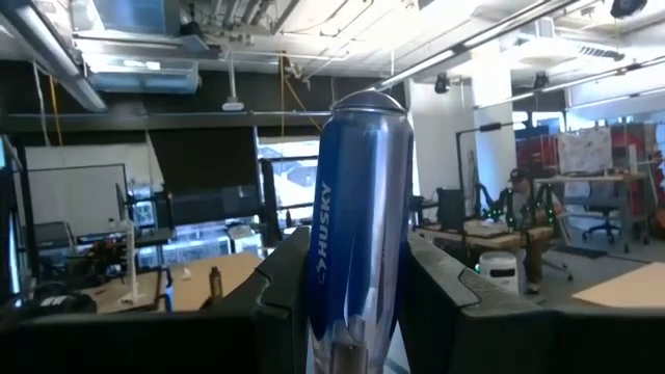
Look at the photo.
Quick one: point (26, 61) or point (474, 294), which is farther out from the camera?
Answer: point (26, 61)
How far is point (558, 73) to point (88, 135)? Report lengths in metres.
Answer: 6.17
What distance separates point (167, 225) from point (594, 78)? Report lengths in metres.
Answer: 5.48
Please give distance of point (124, 67) from point (474, 294). Report lengths in metres.
Answer: 4.29
What is the depth value of point (594, 78)? Report lengths in metres.
Answer: 4.42
I wonder if point (167, 225) is further away from the camera than point (88, 135).
Answer: No.
Give the depth of point (558, 73) relative to the camera. Report lengths in metres.
Answer: 4.58
